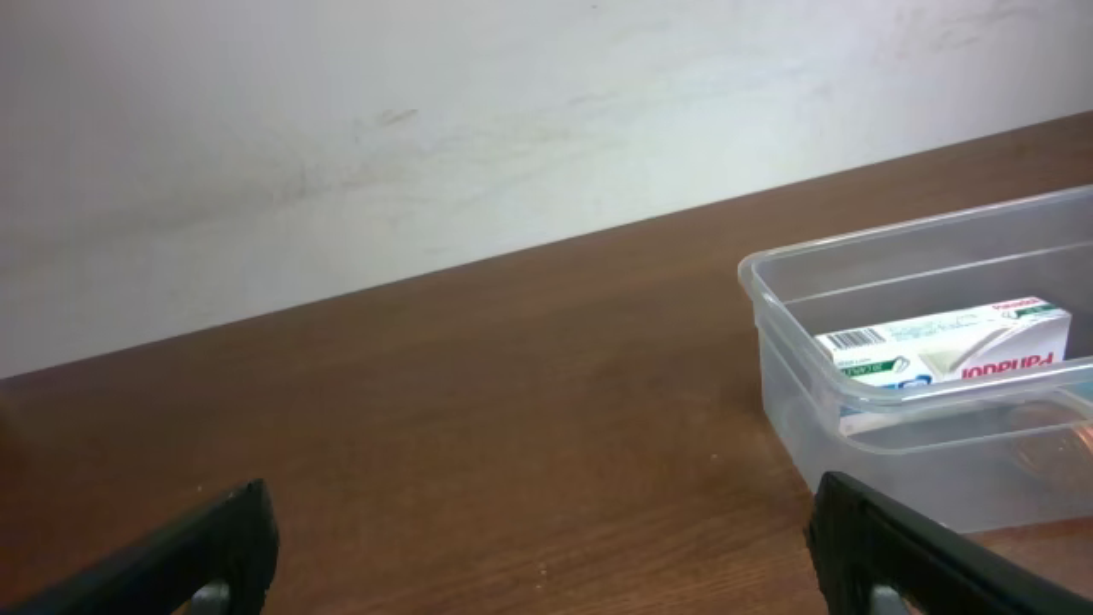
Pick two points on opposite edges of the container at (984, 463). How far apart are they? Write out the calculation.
True span ≈ 15.5 cm
Edges: (914, 222), (972, 530)
Span in the image = √((972 - 914)² + (530 - 222)²) = 313 px
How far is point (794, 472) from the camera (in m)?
0.30
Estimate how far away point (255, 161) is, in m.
0.54
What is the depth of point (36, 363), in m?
0.60
